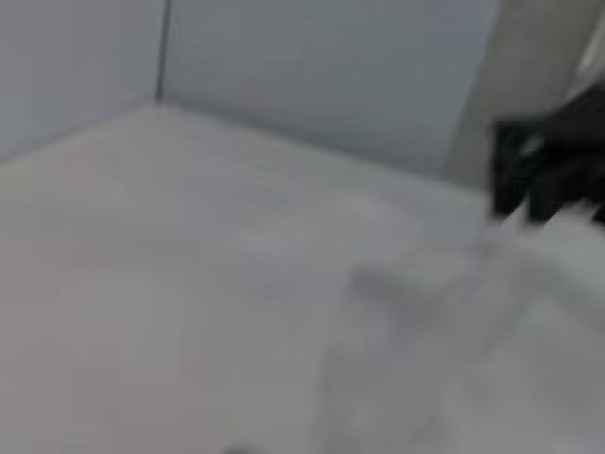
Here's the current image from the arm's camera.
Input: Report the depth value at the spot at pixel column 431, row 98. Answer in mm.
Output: about 811 mm
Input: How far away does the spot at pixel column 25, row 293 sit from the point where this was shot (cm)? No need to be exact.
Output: about 43 cm
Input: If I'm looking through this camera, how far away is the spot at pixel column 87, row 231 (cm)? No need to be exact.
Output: about 52 cm
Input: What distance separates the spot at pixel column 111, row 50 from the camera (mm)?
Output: about 703 mm
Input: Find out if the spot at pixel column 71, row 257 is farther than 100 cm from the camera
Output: no
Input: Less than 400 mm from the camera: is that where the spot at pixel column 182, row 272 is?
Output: no
